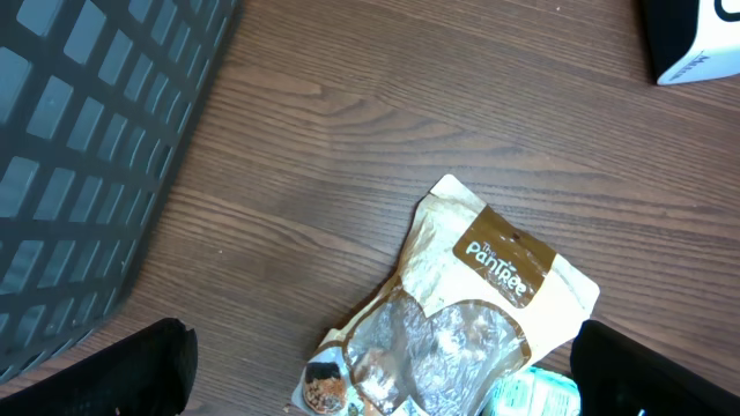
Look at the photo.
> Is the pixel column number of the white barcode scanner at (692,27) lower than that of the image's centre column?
no
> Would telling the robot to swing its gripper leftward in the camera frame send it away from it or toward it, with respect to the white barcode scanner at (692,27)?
away from it
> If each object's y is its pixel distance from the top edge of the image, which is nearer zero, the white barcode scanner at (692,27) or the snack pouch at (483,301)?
the white barcode scanner
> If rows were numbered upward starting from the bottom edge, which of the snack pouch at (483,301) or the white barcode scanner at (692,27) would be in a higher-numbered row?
the white barcode scanner
